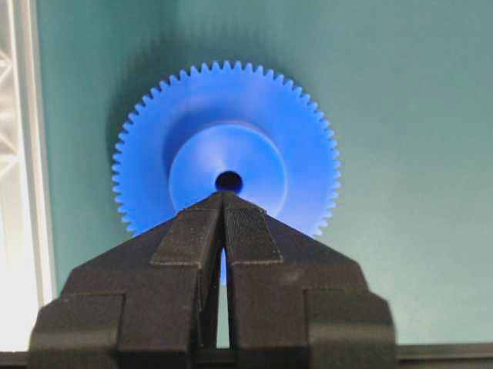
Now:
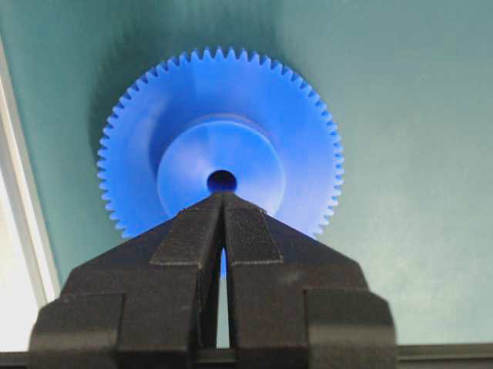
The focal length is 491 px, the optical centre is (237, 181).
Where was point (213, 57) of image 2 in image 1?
[221, 68]
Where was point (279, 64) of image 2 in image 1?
[280, 75]
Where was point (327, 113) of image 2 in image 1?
[325, 120]
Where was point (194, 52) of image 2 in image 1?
[204, 64]
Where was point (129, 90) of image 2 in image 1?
[144, 98]
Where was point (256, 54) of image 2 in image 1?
[260, 66]
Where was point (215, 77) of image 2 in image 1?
[225, 86]
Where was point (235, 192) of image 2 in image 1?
[238, 193]
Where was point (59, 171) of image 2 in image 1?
[74, 174]
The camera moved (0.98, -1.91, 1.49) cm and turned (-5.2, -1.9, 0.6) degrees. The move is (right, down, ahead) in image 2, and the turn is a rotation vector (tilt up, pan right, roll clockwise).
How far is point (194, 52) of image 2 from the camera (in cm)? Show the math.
Same point in image 1: (204, 64)
Lens distortion: small
With the camera's turn undone = (204, 64) rotated by (5.2, 1.9, -0.6) degrees = (218, 16)
Shift in y = 16 − 52 = -36 px
Pixels from centre = 16 − 181 = -165 px
Depth = (focal length × move down − pixels from centre × move ahead) ÷ shift = (491 × (-1.91) − (-165) × 1.49) ÷ (-36) = (-937.81 − (-245.85)) ÷ (-36) = -691.96 ÷ (-36) = 19.2 cm
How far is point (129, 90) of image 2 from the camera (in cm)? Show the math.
Same point in image 1: (144, 98)
Lens distortion: small
With the camera's turn undone = (144, 98) rotated by (5.2, 1.9, -0.6) degrees = (158, 53)
Shift in y = 53 − 90 = -37 px
Pixels from centre = 53 − 181 = -128 px
Depth = (focal length × move down − pixels from centre × move ahead) ÷ shift = (491 × (-1.91) − (-128) × 1.49) ÷ (-37) = (-937.81 − (-190.72)) ÷ (-37) = -747.09 ÷ (-37) = 20.2 cm
